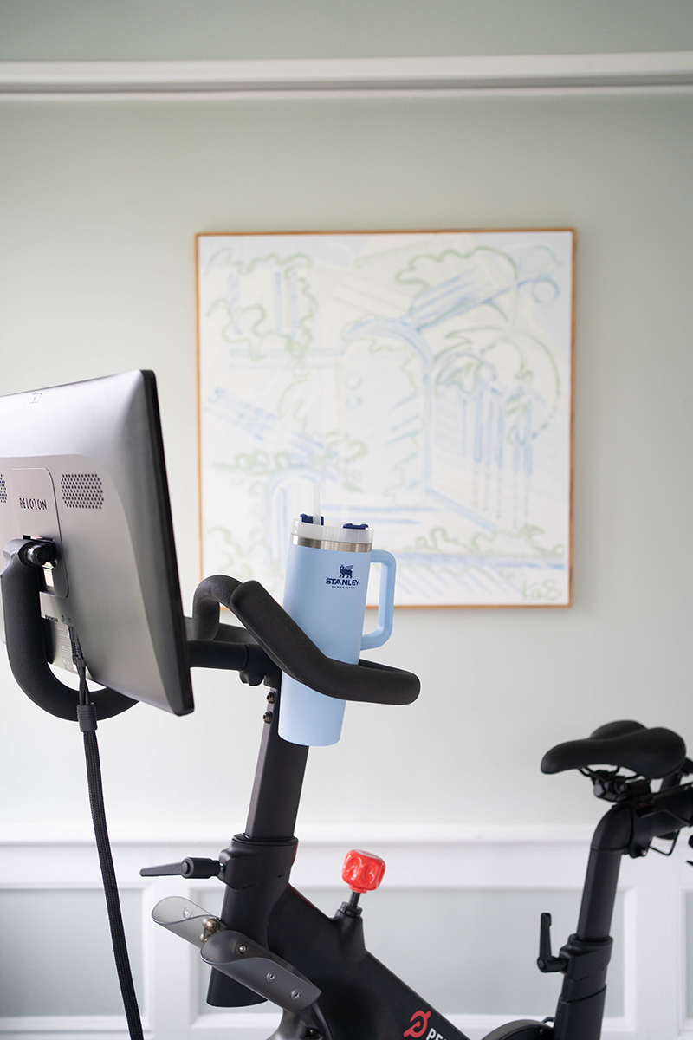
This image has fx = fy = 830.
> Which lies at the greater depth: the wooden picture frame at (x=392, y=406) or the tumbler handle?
the wooden picture frame
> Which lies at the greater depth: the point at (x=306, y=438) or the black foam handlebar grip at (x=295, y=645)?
the point at (x=306, y=438)
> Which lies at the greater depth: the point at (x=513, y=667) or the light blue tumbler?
the point at (x=513, y=667)
